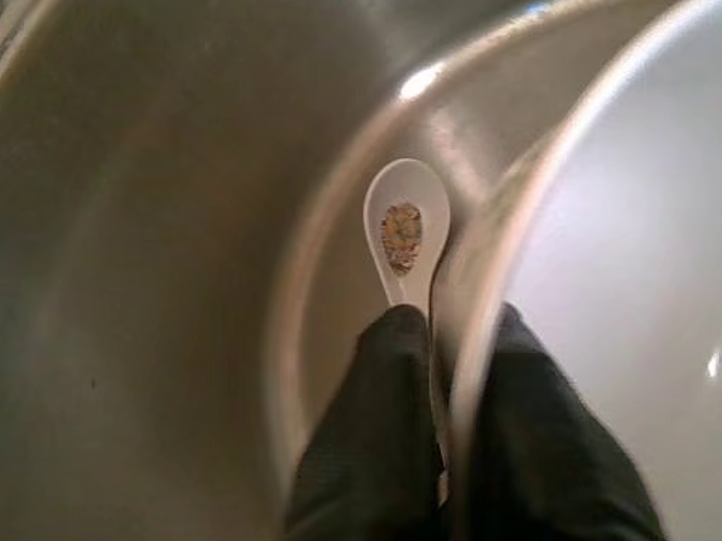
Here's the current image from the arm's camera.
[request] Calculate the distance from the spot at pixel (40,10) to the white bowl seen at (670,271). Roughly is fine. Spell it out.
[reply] Twenty-four centimetres.
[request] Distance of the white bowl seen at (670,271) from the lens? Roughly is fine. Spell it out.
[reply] Twelve centimetres.
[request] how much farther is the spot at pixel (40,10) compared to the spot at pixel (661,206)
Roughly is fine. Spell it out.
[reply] Twelve centimetres.
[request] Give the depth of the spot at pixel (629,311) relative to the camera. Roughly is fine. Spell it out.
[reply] Twelve centimetres.
